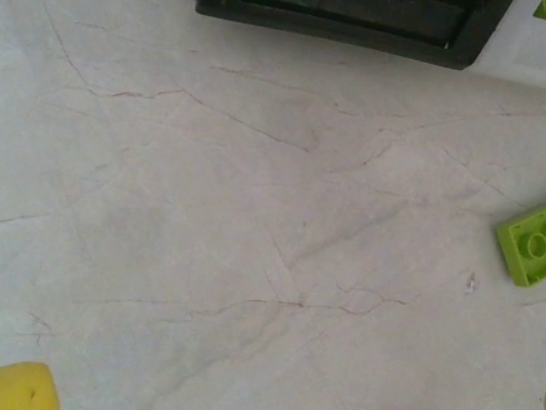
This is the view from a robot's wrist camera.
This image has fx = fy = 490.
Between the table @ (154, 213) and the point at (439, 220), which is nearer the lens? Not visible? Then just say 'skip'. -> table @ (154, 213)
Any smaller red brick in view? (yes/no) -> No
